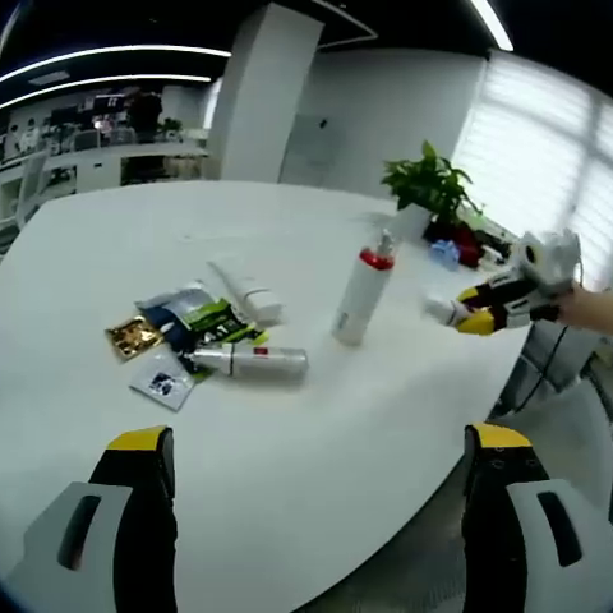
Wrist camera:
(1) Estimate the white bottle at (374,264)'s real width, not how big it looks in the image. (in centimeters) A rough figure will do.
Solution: approximately 4 centimeters
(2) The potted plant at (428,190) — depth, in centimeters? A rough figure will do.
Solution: approximately 81 centimeters
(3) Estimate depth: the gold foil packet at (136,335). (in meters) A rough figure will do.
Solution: approximately 0.28 meters
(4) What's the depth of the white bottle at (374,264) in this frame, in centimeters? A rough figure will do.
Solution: approximately 30 centimeters
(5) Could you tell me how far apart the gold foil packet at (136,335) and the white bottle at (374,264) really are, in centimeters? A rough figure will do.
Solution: approximately 30 centimeters
